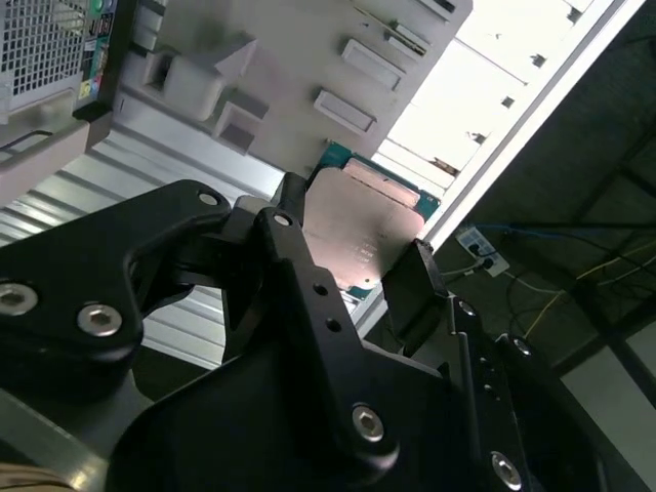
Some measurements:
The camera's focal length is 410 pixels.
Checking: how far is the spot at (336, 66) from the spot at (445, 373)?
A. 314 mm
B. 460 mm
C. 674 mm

A. 314 mm

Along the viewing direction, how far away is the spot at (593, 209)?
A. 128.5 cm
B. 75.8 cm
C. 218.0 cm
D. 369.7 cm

A. 128.5 cm

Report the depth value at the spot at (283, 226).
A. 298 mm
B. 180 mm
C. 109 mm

C. 109 mm

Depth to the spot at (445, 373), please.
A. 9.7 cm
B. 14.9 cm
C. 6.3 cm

A. 9.7 cm

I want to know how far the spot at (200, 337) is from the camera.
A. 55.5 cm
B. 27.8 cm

A. 55.5 cm

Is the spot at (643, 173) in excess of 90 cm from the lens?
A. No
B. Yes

B. Yes

